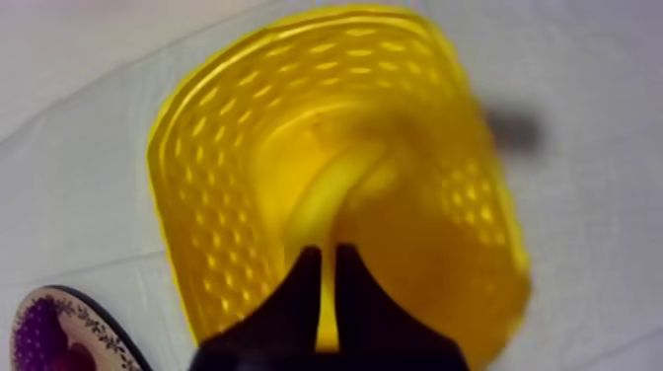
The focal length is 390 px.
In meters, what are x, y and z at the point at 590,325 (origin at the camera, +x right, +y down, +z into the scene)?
(0.200, 0.111, 0.247)

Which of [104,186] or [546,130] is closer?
[546,130]

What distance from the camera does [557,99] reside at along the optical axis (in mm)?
271

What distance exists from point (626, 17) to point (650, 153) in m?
0.132

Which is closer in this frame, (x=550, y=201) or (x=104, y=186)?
(x=550, y=201)

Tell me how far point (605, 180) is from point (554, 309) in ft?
0.365

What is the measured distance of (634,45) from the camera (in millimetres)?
259

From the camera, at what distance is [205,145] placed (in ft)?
0.758

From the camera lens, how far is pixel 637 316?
0.782 ft

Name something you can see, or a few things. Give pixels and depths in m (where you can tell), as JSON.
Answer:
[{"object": "yellow basket", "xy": [212, 168], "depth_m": 0.235}, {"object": "banana", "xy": [331, 192]}]

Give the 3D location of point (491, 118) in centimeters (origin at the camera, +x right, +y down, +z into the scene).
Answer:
(11.6, -5.3, 27.9)

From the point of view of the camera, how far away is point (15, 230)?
362 mm

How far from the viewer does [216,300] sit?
0.211m

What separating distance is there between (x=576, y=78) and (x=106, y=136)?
0.450 m

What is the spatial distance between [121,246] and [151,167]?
171 mm

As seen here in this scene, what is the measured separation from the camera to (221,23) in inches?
13.08

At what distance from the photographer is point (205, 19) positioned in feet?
1.080

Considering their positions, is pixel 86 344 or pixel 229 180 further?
pixel 86 344
